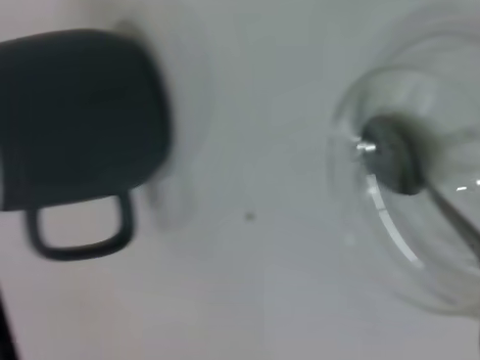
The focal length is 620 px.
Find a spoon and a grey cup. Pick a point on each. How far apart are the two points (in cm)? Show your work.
Spoon: at (393, 154), depth ≈ 21.0 cm
Grey cup: at (83, 120), depth ≈ 30.4 cm
Offset in the image plane ≈ 14.1 cm
Depth offset = 30.4 − 21.0 = 9.4 cm
Straight-line distance = √(offset in the image plane² + depth offset²) = √(14.1² + 9.4²) = 16.9 cm
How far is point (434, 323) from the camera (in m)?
0.219
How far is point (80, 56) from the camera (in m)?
0.314
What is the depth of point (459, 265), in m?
0.204
